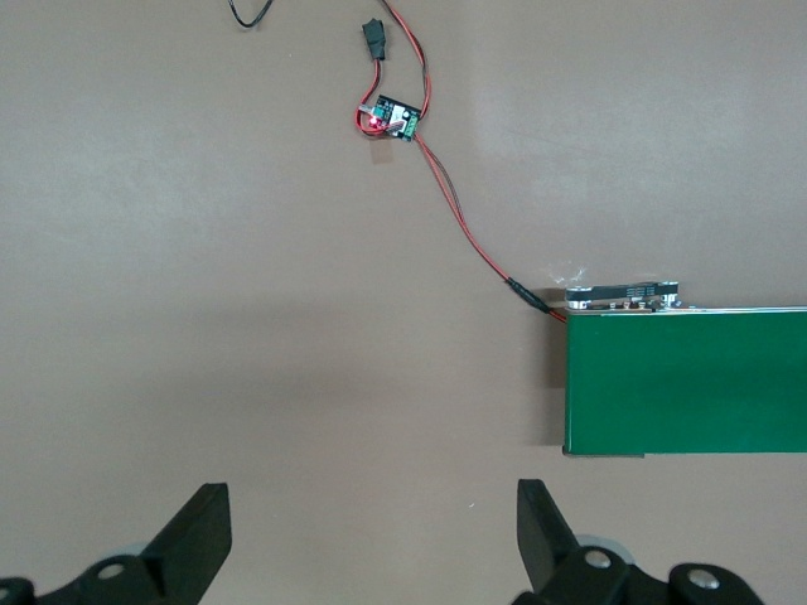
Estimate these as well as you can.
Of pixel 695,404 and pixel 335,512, pixel 335,512 is lower.
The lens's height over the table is 55.8 cm.
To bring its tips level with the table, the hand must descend 40.8 cm.
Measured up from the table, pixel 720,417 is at 7.1 cm.
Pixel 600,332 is 6.8 cm above the table.
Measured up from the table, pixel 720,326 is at 7.0 cm.
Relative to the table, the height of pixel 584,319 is 6.7 cm.
